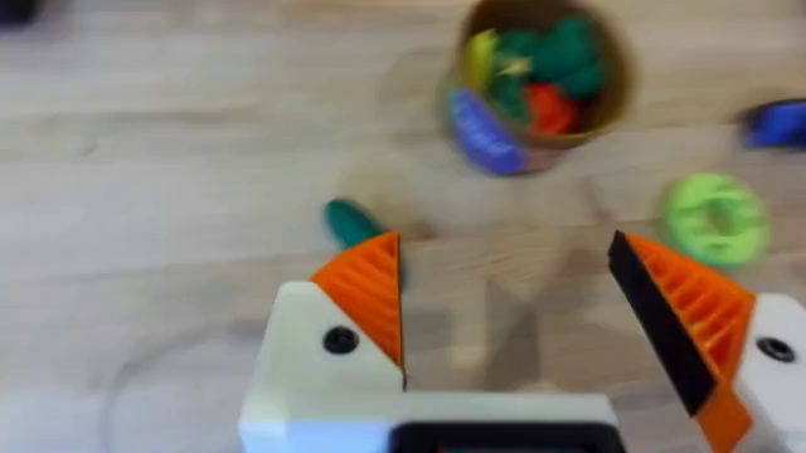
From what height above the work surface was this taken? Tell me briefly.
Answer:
The camera is 37.5 centimeters above the work surface.
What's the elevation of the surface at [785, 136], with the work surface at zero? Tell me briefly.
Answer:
Measured up from the work surface, the surface at [785, 136] is at 2.7 centimeters.
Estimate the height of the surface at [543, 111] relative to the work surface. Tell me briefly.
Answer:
The surface at [543, 111] is 6.4 centimeters above the work surface.
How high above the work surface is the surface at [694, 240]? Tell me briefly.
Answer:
Measured up from the work surface, the surface at [694, 240] is at 2.2 centimeters.
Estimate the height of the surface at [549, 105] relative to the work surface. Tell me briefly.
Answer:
Relative to the work surface, the height of the surface at [549, 105] is 6.5 centimeters.
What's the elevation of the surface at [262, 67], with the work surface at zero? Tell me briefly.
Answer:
Relative to the work surface, the height of the surface at [262, 67] is 0.0 centimeters.
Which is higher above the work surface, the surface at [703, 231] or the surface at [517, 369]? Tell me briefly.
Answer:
The one that's higher is the surface at [703, 231].
